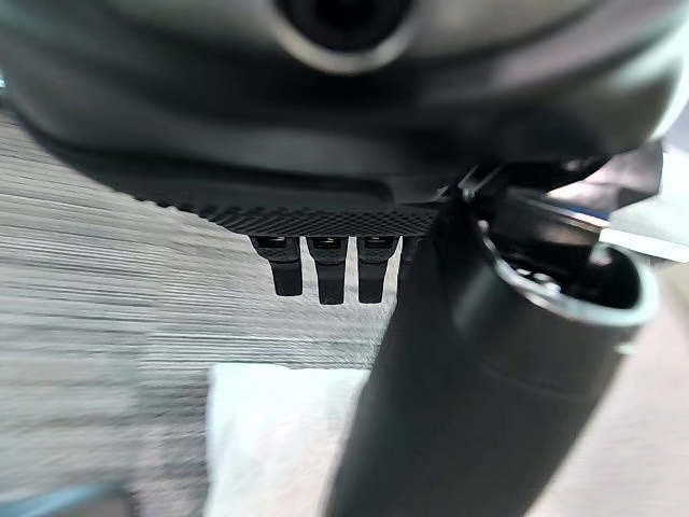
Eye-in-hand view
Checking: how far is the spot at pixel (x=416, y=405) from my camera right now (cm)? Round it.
Approximately 9cm
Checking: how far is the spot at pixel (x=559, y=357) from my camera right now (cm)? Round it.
Approximately 6cm
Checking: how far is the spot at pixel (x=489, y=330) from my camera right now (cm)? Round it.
Approximately 7cm
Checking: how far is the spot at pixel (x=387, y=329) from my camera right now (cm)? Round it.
Approximately 10cm
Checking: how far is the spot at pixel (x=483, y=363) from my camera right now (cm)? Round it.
Approximately 7cm
